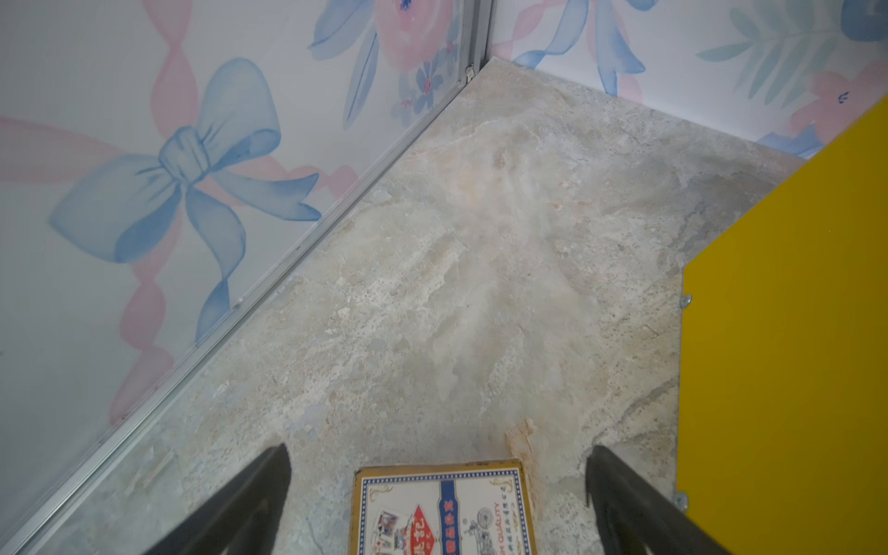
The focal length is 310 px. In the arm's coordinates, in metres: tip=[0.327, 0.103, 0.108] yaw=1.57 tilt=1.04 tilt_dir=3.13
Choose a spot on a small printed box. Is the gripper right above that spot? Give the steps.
Small printed box: pixel (451, 509)
Spot straight below the gripper: (431, 480)
Error right in the picture ≈ 0.010 m
Error up in the picture ≈ -0.012 m
Picture right, in the arm's axes = (cos(yaw), sin(yaw)) = (cos(1.57), sin(1.57)) = (0.001, 1.000)
Picture up, in the arm's axes = (-sin(yaw), cos(yaw)) = (-1.000, 0.001)
Move = error right * picture right + error up * picture up = 0.010 * (0.001, 1.000) + (-0.012) * (-1.000, 0.001) = (0.012, 0.010) m
New position = tip + move = (0.327, 0.103) + (0.012, 0.010) = (0.339, 0.113) m
Length of the move = sqrt(0.012^2 + 0.010^2) = 0.016 m
Lined up (within 0.02 m)? 0.016 < 0.02, so yes
